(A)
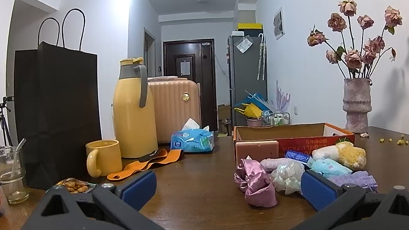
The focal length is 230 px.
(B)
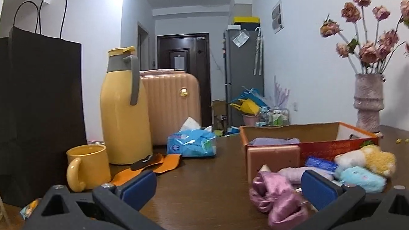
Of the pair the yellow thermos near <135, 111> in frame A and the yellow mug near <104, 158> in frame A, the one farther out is the yellow thermos.
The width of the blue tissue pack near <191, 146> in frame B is 135 millimeters.
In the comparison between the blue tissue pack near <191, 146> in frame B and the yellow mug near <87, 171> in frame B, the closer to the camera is the yellow mug.
